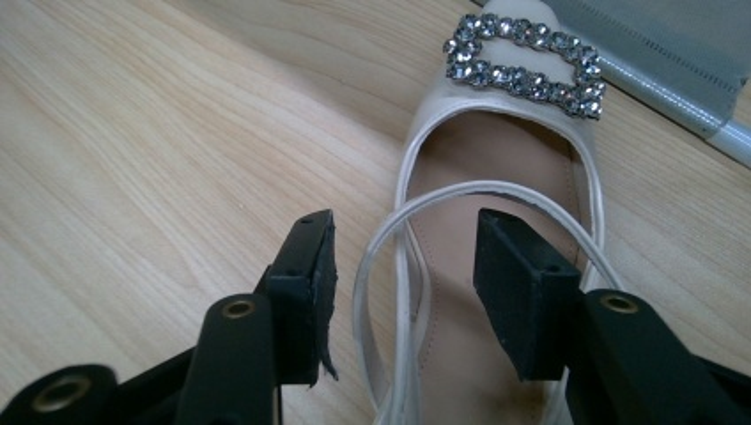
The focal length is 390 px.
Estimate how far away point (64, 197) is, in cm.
17.7
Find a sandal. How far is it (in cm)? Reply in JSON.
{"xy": [498, 133], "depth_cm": 17.3}
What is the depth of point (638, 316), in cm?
6.4
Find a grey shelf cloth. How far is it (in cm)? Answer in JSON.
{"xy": [672, 43], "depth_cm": 17.8}
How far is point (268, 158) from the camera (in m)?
0.176
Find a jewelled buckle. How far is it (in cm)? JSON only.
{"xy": [578, 98], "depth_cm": 13.3}
